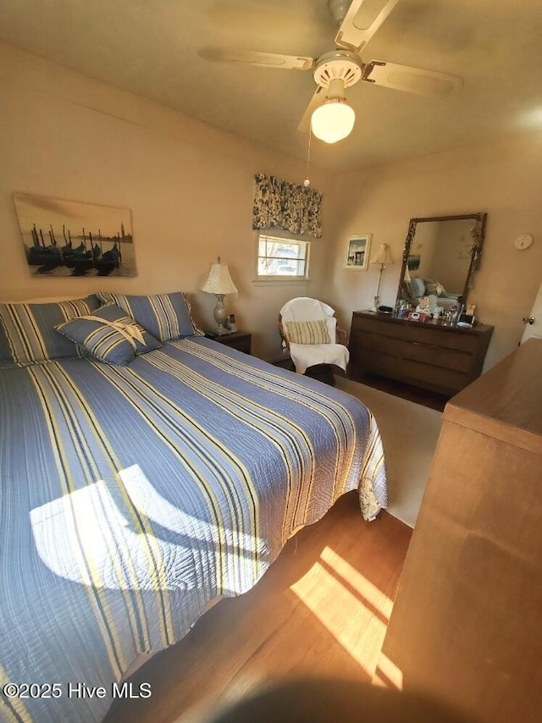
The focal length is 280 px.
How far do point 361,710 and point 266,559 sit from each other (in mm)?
516

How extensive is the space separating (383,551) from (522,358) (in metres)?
1.08

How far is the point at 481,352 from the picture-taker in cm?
267

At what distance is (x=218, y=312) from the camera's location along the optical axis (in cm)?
272

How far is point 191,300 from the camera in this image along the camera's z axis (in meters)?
2.80

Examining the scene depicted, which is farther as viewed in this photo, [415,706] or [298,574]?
[298,574]

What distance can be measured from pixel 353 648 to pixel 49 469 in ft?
3.92

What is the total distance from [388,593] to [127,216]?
2898 mm

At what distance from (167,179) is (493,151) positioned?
2931 millimetres

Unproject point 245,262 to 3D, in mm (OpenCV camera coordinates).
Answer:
(-284, -1083, 3115)

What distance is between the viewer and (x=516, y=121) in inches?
87.4

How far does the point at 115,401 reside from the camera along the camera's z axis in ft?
4.00

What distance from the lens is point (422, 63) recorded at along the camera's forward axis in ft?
5.35

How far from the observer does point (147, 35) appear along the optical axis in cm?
152

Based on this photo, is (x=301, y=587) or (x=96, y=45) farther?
(x=96, y=45)

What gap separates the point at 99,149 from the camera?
2062 millimetres

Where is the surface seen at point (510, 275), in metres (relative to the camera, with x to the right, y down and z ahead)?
(2.24, -0.81, 2.66)

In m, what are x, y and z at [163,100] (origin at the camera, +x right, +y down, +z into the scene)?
(-0.83, -2.00, 2.17)

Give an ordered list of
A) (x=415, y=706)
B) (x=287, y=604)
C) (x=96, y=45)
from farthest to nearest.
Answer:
(x=96, y=45)
(x=287, y=604)
(x=415, y=706)

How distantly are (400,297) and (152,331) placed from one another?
2.73 meters

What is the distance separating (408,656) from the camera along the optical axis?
874 millimetres

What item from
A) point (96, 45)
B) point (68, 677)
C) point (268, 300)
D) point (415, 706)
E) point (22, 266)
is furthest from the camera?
point (268, 300)
